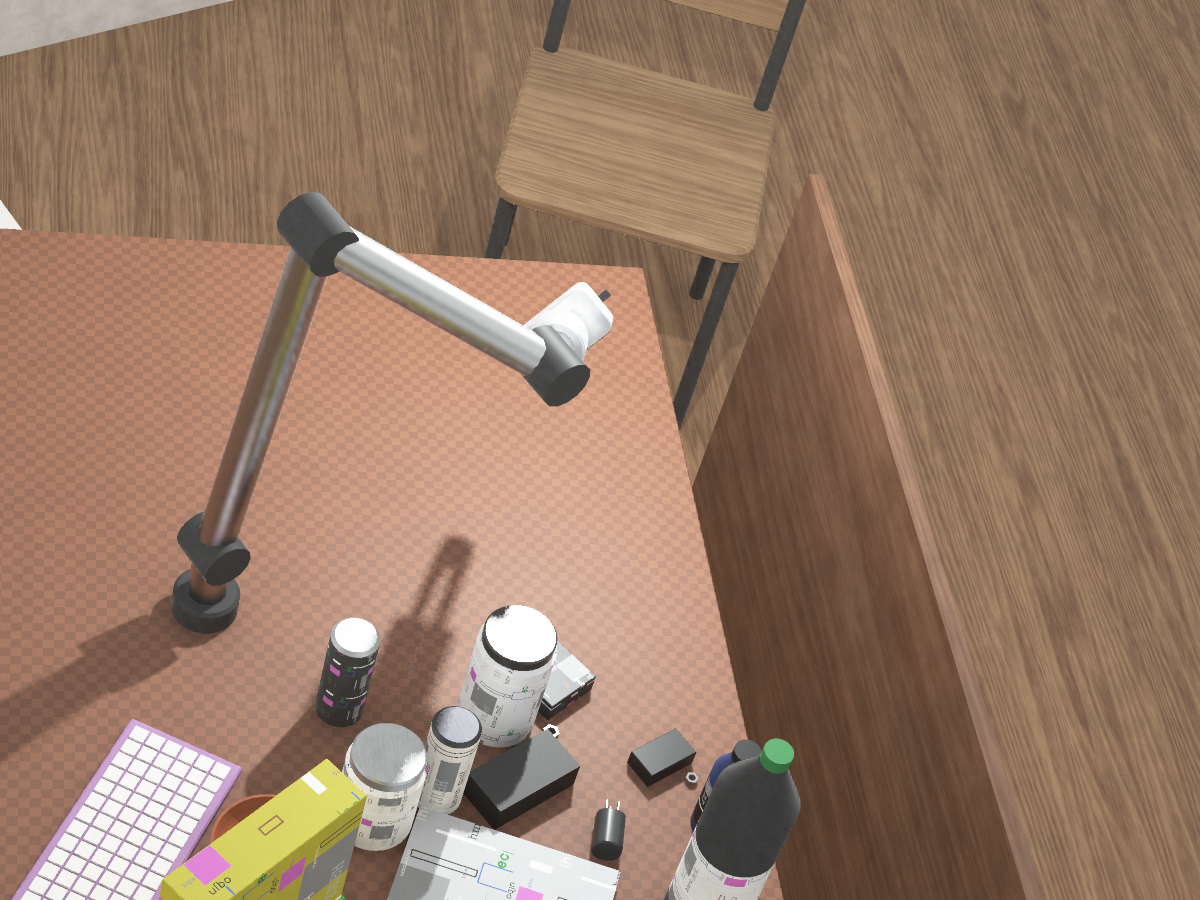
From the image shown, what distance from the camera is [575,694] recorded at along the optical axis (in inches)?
104.77

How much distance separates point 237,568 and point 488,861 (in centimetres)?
41.8

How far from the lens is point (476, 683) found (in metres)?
2.55

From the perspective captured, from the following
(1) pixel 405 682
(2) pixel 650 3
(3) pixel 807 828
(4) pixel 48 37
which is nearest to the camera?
(1) pixel 405 682

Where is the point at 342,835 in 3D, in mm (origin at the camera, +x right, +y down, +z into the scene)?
(-239, 357, 2199)

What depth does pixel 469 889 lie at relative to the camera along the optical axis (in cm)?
246.0

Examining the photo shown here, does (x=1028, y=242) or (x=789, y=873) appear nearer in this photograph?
(x=789, y=873)

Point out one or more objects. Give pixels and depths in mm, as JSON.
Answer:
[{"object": "keyboard", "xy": [133, 820], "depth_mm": 2426}, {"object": "jar", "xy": [509, 673], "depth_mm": 2510}]

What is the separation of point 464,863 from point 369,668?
0.23 meters

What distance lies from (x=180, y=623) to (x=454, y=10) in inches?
99.39

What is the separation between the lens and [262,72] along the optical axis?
181.95 inches

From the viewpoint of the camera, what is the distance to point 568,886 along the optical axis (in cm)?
248.9

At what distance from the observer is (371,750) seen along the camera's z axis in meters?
2.42

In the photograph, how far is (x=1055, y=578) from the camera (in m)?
4.17

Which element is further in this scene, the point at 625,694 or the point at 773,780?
the point at 625,694

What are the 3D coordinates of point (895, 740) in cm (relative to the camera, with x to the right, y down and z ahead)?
(34.4, 33.8, 276.1)

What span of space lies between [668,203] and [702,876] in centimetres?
172.1

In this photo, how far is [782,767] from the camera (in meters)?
2.29
